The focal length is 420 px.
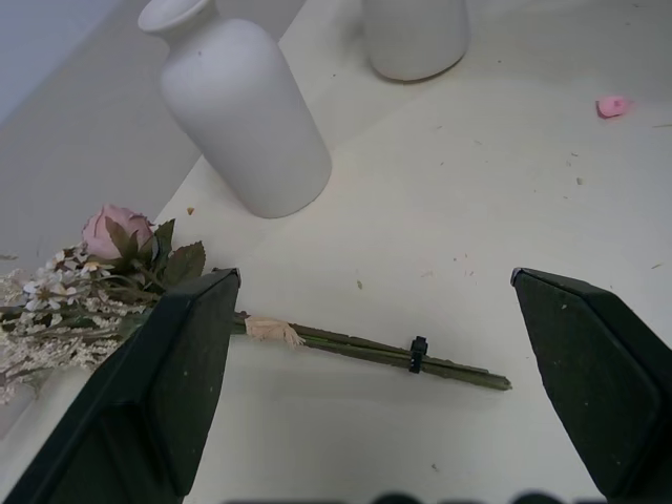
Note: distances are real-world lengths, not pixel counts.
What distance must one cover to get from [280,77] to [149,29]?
7.1cm

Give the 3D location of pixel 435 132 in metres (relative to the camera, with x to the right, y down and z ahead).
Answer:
(0.071, -0.087, 0.298)

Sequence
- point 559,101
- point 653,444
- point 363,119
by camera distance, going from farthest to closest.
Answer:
point 363,119 > point 559,101 > point 653,444

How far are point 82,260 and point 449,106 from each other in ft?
0.871

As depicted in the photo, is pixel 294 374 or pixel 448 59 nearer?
pixel 294 374

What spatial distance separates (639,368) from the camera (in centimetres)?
6.1

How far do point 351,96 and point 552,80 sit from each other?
15.3 centimetres

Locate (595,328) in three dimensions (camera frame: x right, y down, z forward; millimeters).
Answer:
(44, 13, 70)

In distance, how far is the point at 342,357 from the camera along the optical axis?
231 millimetres

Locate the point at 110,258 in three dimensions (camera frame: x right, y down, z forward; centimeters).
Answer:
(-13.2, 0.3, 24.3)

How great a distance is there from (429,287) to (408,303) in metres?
0.015

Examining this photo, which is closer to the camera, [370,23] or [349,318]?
[349,318]

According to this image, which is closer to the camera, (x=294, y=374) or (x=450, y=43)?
(x=294, y=374)

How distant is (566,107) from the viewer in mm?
269

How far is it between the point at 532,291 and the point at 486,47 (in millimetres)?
297

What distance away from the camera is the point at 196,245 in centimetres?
23.9

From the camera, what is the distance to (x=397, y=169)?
0.956 ft

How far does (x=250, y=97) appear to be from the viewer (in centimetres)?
22.9

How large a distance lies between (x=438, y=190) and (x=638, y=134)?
0.118 m

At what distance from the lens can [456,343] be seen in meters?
0.215

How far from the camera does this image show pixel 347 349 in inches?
8.42

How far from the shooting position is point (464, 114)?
29.7cm

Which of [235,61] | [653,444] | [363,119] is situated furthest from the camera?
[363,119]
